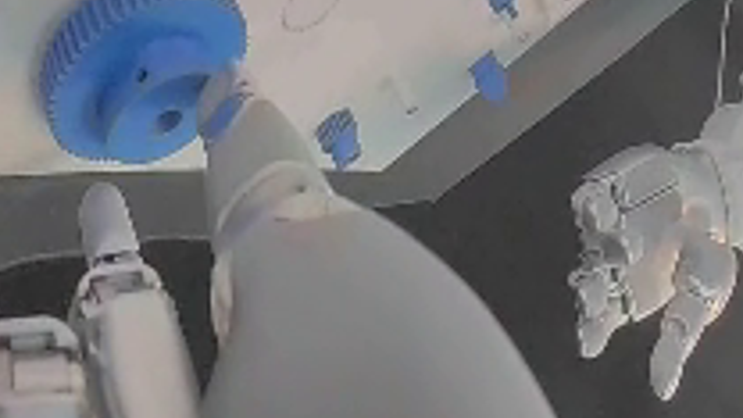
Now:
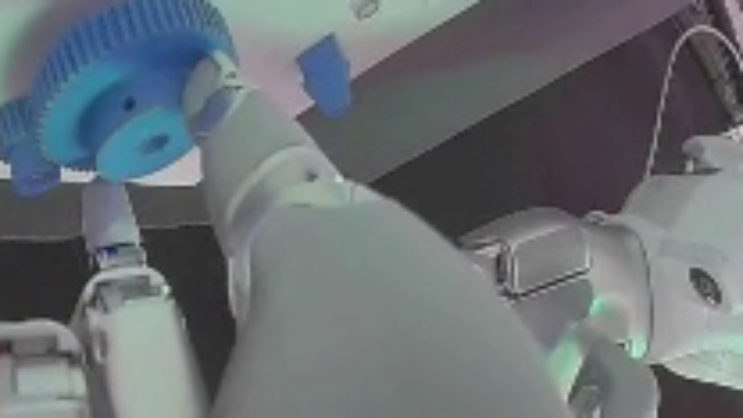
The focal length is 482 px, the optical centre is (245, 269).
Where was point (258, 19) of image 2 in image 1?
[457, 51]
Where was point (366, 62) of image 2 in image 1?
[514, 55]
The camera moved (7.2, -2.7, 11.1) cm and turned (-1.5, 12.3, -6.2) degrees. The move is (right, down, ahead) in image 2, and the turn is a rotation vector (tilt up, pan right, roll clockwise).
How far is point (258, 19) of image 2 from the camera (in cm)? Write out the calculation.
Same point in image 1: (457, 51)
Lens distortion: too large to triangulate
Depth ≈ 16.1 cm
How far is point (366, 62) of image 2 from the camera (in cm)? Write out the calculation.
Same point in image 1: (514, 55)
Lens distortion: too large to triangulate
Depth ≈ 23.7 cm
